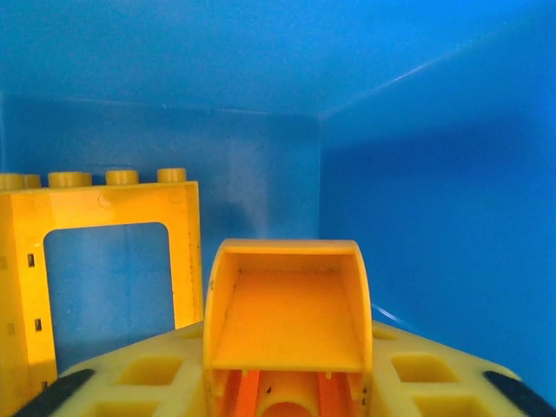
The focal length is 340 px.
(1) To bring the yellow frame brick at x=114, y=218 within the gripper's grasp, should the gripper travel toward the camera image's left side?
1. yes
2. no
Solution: 1. yes
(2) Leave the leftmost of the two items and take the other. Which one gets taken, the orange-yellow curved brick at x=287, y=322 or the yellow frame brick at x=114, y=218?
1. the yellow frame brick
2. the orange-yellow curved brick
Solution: 2. the orange-yellow curved brick
